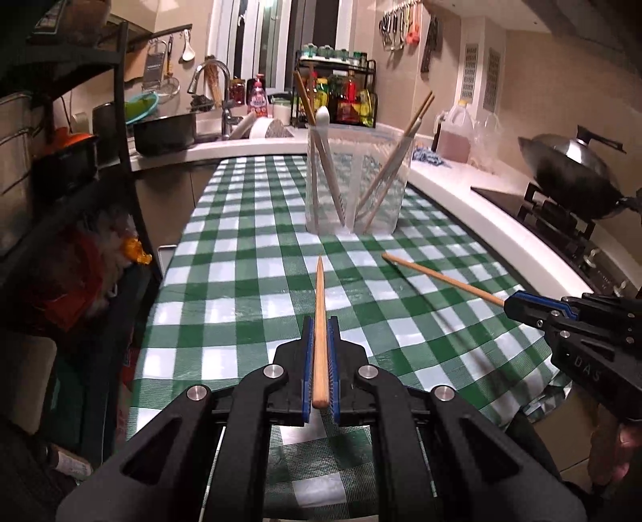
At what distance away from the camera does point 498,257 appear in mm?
339

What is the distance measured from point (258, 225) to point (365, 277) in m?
0.187

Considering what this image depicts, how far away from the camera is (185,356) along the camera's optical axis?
0.181m

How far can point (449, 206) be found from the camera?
0.443 metres

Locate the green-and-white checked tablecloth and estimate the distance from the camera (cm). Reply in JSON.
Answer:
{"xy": [248, 281], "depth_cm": 26.6}

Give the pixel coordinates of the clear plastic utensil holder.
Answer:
[357,180]

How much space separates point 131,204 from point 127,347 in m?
0.467

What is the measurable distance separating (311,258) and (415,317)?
14.4 cm

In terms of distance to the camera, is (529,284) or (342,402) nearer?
(342,402)

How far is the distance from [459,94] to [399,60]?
0.989 feet

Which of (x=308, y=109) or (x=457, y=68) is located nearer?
(x=308, y=109)

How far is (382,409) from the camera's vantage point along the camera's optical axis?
0.196 ft

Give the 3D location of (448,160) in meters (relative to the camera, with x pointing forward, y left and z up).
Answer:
(0.777, -0.471, 0.372)

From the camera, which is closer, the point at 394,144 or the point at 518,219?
the point at 394,144

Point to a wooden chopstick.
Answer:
(319, 329)

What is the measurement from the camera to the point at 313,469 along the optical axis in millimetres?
120

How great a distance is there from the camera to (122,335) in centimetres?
52.0

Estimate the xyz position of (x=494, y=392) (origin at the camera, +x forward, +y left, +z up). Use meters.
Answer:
(0.163, -0.161, -0.123)

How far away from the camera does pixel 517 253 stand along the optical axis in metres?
0.292

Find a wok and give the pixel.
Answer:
(573, 168)

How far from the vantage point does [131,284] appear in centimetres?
66.2
